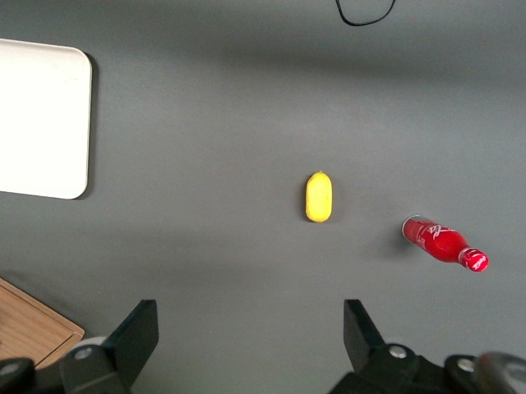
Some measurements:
1. Relative to the coke bottle @ (x=444, y=244), is a leftward gripper move in the camera view a move away from or toward it?
Away from
2. If a laser pointer's dot moved from the coke bottle @ (x=444, y=244) to the yellow lemon on a screen displaying this picture, would it travel right or left?
Left
